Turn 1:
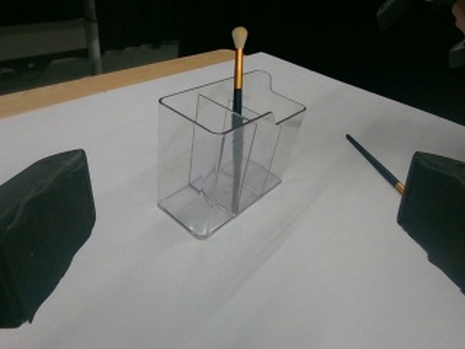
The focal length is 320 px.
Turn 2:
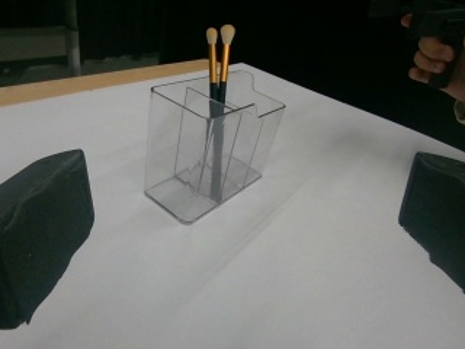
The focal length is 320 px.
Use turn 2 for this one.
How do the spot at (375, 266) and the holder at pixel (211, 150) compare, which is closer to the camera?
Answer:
The holder at pixel (211, 150).
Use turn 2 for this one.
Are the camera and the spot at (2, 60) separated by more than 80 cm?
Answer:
Yes.
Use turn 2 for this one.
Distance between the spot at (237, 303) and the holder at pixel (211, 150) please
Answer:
11.1 cm.
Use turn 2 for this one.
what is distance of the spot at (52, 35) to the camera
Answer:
166.7 cm.
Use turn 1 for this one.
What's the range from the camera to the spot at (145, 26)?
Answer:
257.5 cm.
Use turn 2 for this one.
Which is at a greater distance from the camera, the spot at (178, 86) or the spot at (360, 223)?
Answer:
The spot at (360, 223).
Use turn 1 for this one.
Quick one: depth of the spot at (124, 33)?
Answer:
247.6 cm.
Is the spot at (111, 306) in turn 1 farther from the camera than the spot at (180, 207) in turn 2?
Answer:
No.
